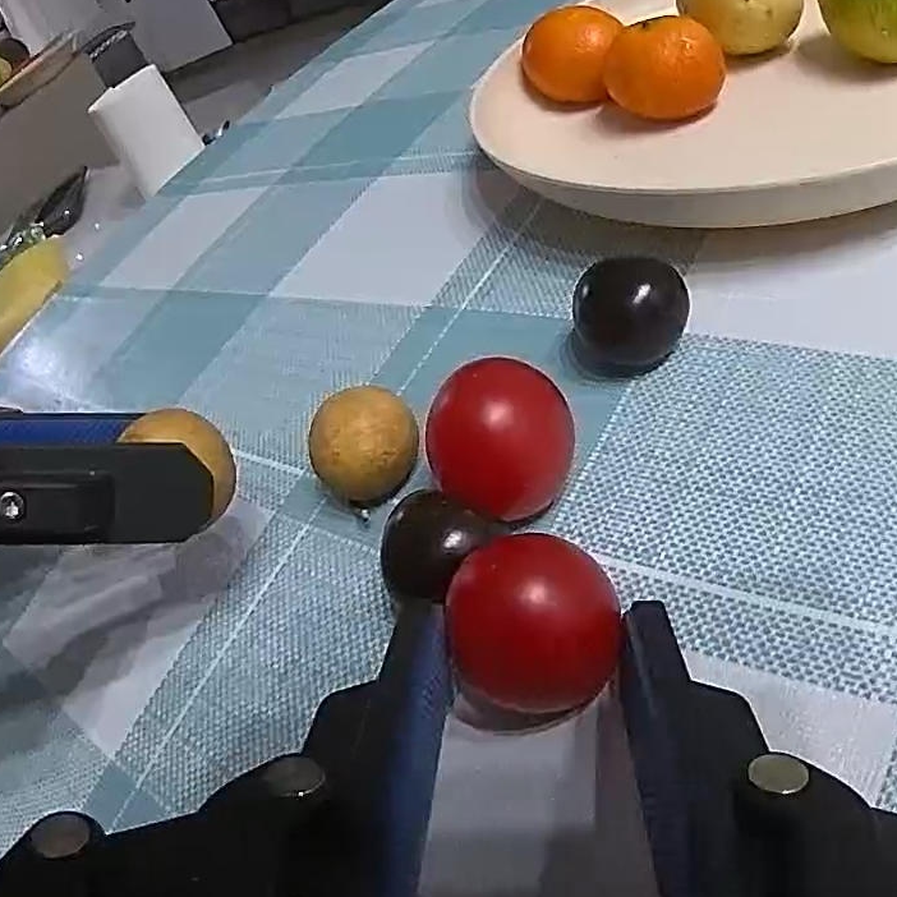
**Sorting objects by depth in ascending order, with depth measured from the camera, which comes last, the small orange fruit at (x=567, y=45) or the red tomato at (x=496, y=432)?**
The small orange fruit.

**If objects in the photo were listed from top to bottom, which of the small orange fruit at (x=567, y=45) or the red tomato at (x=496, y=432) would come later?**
The red tomato.

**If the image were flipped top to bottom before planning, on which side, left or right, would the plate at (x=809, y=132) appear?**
Right.

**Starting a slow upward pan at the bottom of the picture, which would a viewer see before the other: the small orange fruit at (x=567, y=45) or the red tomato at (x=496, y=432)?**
The red tomato.

